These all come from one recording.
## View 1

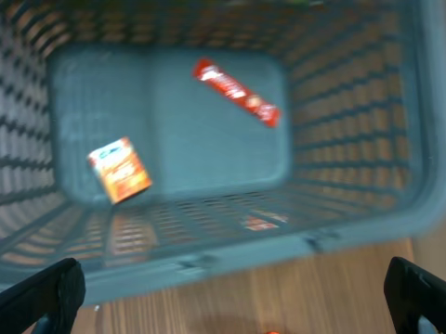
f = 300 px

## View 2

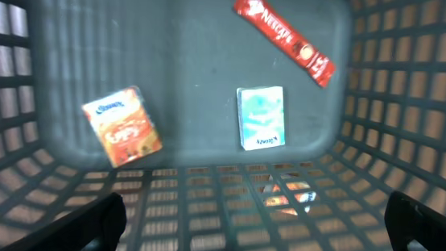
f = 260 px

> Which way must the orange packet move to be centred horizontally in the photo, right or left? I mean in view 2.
Right
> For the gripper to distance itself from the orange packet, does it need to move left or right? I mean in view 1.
Right
